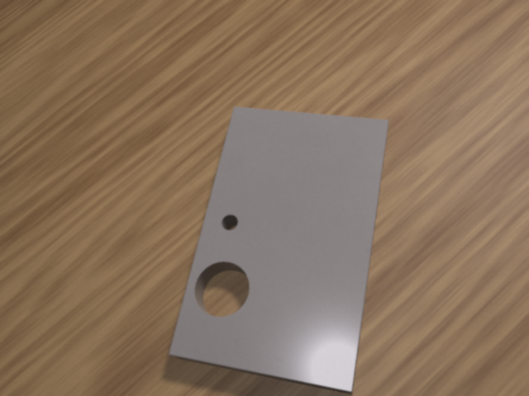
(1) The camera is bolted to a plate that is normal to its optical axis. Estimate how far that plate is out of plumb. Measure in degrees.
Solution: 65
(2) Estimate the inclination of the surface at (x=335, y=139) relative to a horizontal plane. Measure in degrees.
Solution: 0
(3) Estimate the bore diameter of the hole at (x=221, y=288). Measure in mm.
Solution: 36
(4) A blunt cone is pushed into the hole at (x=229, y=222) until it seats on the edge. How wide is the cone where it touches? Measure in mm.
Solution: 11
